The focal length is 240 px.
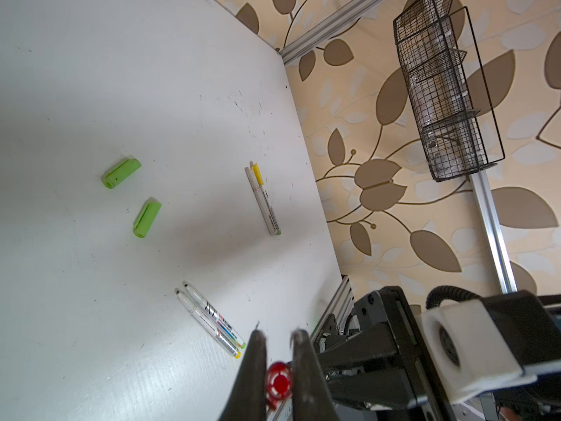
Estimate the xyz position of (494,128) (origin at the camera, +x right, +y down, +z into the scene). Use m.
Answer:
(0.502, -0.179, 0.549)

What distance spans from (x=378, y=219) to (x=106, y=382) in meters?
0.70

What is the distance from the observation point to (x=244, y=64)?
52.1cm

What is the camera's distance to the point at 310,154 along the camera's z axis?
0.79m

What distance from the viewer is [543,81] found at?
1.667ft

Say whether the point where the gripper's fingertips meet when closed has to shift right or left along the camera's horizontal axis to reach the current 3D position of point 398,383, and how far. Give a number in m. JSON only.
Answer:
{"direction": "right", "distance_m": 0.081}

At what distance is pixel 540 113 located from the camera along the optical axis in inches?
20.38

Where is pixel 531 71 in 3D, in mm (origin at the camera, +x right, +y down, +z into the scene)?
(552, -287, 515)

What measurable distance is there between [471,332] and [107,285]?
0.901 feet

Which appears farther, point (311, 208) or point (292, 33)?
point (292, 33)

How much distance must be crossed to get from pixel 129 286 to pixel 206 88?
0.31 metres

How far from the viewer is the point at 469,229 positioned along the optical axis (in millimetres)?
614

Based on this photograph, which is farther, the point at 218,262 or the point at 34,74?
the point at 218,262

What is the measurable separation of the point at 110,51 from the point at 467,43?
28.50 inches

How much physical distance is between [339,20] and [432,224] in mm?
604

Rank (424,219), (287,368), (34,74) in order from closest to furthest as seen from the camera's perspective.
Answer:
1. (287,368)
2. (34,74)
3. (424,219)

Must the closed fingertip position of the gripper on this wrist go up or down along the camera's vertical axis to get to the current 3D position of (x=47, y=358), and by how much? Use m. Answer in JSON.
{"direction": "down", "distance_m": 0.054}

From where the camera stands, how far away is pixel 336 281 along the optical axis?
68.6cm

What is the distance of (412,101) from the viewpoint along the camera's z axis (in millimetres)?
563

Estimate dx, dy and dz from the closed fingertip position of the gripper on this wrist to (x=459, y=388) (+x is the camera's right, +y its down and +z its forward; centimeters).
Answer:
(9.1, 3.5, 2.4)

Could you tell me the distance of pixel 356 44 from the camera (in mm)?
685

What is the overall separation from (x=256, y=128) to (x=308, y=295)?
0.36 meters

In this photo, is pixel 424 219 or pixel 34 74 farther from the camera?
pixel 424 219

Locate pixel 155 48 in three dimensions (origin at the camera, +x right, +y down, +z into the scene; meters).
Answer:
(-0.175, -0.212, 0.326)

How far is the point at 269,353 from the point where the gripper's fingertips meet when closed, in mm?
332

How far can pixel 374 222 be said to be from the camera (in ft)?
2.38

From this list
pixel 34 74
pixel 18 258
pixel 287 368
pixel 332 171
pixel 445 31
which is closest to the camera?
pixel 287 368
